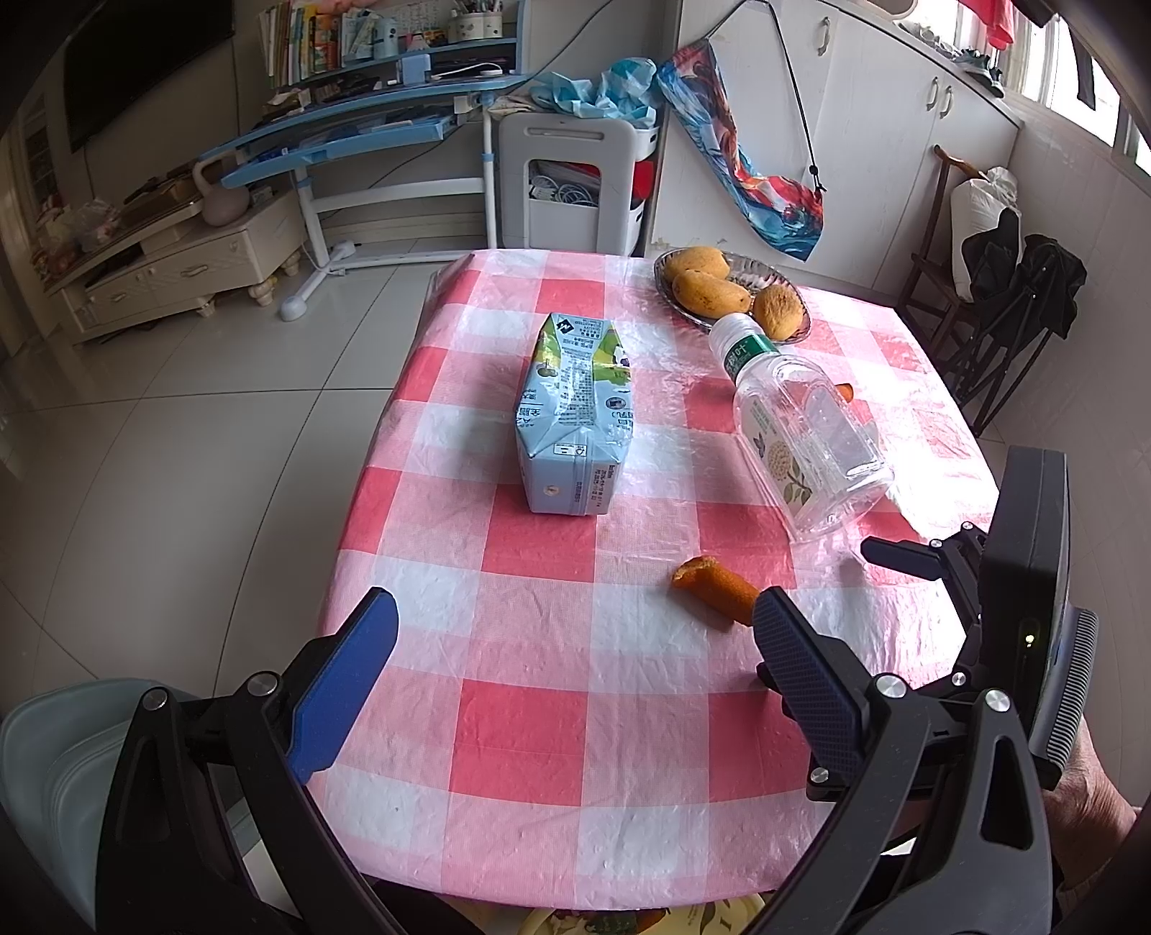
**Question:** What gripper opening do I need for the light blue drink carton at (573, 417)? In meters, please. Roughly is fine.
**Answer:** I'd put it at 0.06 meters.

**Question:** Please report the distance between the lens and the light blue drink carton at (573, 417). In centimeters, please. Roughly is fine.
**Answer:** 22 centimeters, roughly.

